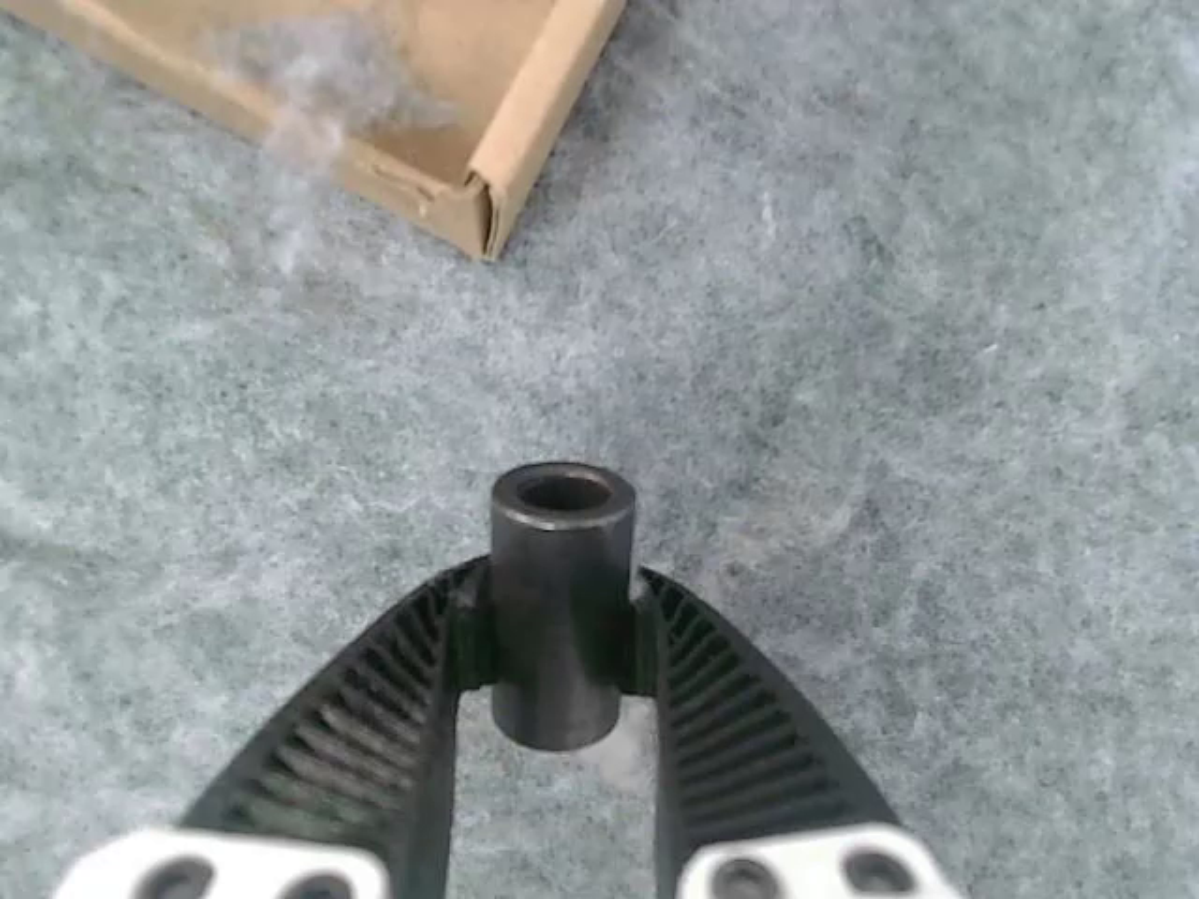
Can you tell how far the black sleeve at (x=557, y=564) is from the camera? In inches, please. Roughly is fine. Roughly 4 inches.
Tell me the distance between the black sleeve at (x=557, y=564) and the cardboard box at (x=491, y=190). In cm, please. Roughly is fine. Roughly 5 centimetres.
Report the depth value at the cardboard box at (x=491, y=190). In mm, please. Roughly 113 millimetres.
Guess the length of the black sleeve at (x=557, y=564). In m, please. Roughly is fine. Roughly 0.04 metres.
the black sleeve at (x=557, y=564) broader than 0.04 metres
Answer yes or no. No.
